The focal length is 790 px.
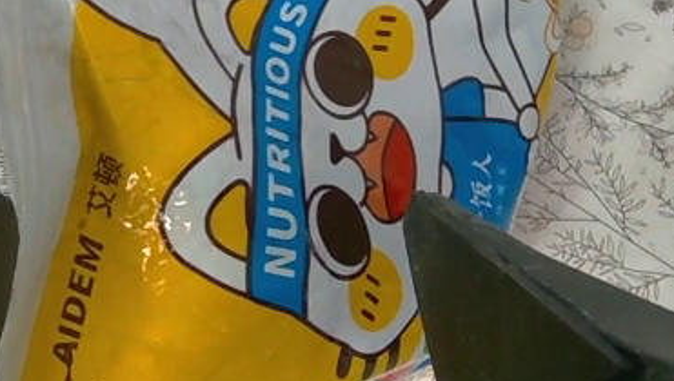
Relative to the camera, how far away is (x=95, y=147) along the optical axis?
0.190 metres

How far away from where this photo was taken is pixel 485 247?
117 millimetres

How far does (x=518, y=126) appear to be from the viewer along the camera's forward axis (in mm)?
280

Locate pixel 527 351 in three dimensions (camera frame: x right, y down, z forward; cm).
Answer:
(2.2, 1.9, 9.9)

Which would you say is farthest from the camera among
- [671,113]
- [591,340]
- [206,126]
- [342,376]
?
[671,113]

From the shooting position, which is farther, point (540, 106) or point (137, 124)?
point (540, 106)

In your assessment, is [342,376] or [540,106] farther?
[540,106]

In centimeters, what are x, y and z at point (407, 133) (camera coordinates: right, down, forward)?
(2.1, -1.8, 24.9)

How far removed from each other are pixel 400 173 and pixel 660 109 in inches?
7.04

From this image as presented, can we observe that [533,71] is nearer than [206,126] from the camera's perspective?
No

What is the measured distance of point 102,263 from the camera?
19.6 centimetres

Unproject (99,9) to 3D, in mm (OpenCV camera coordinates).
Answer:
(-59, -44, 184)

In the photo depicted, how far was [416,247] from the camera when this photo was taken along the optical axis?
0.490 feet

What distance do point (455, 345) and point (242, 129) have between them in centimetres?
10.0

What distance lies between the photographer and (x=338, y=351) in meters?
0.221

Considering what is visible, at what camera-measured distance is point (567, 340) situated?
8.8cm

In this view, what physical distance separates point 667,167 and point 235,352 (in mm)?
241

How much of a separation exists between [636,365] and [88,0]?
0.149m

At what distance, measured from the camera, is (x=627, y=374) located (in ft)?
0.252

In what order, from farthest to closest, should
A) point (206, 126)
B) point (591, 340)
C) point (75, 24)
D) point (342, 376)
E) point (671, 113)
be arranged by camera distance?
point (671, 113) → point (342, 376) → point (206, 126) → point (75, 24) → point (591, 340)

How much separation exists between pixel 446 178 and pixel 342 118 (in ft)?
0.154

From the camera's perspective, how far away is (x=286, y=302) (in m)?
0.212

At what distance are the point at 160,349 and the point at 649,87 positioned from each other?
267mm
